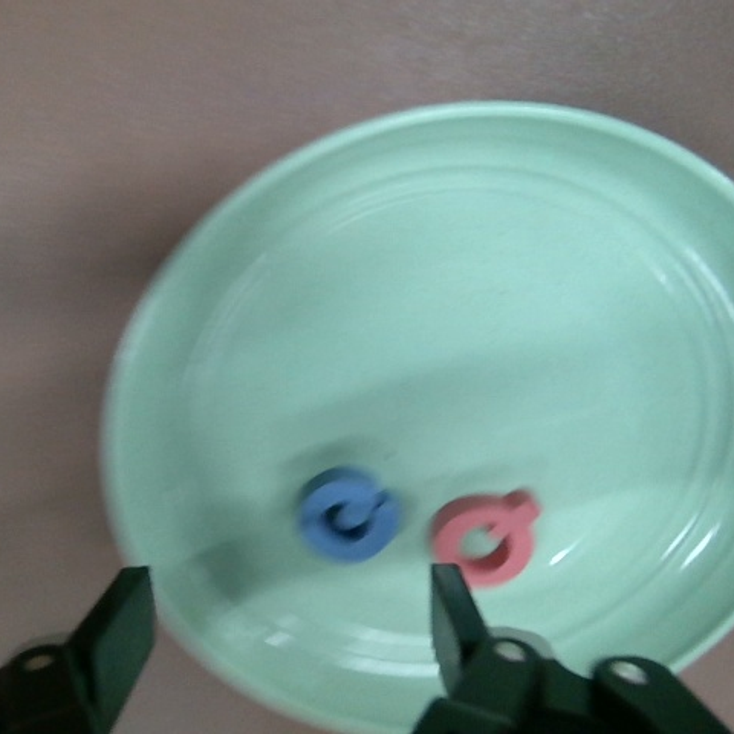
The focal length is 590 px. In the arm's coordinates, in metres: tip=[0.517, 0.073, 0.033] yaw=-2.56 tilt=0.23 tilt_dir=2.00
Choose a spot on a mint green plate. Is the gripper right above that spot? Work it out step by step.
Mint green plate: at (571, 276)
Going straight down, the gripper lands at: (297, 526)
Error right in the image: about 0.080 m
Error up in the image: about 0.079 m
Image right, in the arm's axes = (cos(yaw), sin(yaw)) = (cos(-2.56), sin(-2.56)) = (-0.836, -0.549)
Image up, in the arm's axes = (-sin(yaw), cos(yaw)) = (0.549, -0.836)
Move = error right * image right + error up * image up = 0.080 * (-0.836, -0.549) + 0.079 * (0.549, -0.836) = (-0.024, -0.110) m
Target = tip + move = (0.517, 0.073) + (-0.024, -0.110) = (0.493, -0.037) m
Length of the move = sqrt((-0.024)^2 + (-0.110)^2) = 0.113 m
Lined up (within 0.02 m)? 0.113 >= 0.02, so no
